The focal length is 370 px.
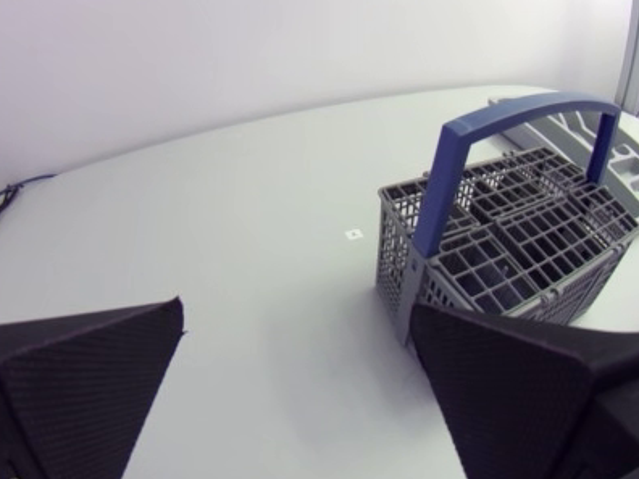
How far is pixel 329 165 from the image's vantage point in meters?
0.55

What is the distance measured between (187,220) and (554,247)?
0.42m

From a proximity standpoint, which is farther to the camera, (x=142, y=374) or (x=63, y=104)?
(x=63, y=104)

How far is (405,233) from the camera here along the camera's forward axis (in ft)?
0.84

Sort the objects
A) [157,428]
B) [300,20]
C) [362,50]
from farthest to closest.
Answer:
1. [362,50]
2. [300,20]
3. [157,428]

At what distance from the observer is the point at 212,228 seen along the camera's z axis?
17.79 inches

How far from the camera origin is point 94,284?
38.4 cm

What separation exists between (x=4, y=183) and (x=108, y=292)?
0.49m

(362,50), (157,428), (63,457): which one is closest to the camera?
(63,457)

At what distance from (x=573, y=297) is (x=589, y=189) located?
0.12 metres

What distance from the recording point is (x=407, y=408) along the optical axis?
0.27m

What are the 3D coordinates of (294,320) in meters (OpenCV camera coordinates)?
(-0.024, 0.078, 0.347)

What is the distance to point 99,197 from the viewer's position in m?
0.52

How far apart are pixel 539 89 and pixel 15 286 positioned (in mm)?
1205

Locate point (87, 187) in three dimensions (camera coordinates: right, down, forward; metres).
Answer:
(-0.405, -0.086, 0.545)

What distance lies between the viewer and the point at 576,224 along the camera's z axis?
24.6cm

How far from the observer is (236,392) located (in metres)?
0.29

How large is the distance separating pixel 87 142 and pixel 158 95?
0.17m

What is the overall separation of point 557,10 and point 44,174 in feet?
4.50

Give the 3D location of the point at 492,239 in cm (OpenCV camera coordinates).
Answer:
(12.3, 0.1, 24.0)

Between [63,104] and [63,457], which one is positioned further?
[63,104]

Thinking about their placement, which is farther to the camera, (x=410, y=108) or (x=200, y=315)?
(x=410, y=108)

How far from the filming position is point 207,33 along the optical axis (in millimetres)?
546
